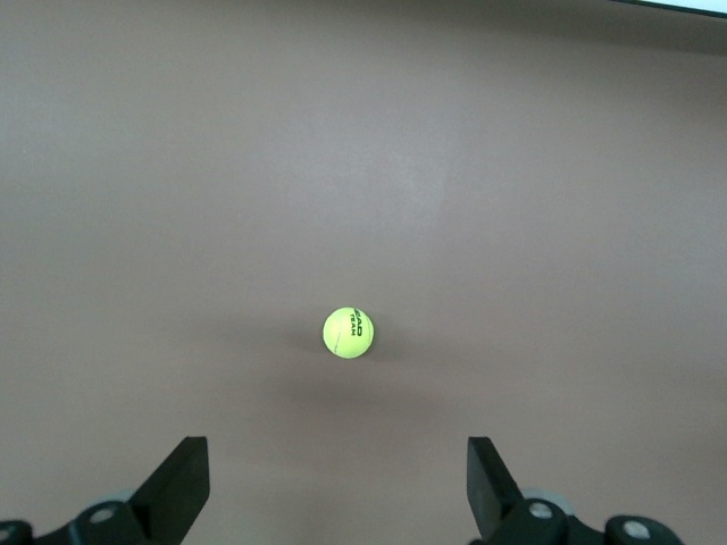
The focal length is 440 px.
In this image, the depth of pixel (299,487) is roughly 63.1 centimetres.
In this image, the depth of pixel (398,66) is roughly 57.8 centimetres.
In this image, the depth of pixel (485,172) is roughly 59.1 centimetres.
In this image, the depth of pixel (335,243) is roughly 60.2 centimetres.
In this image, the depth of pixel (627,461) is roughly 62.2 centimetres.
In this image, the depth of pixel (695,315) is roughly 60.3 centimetres.
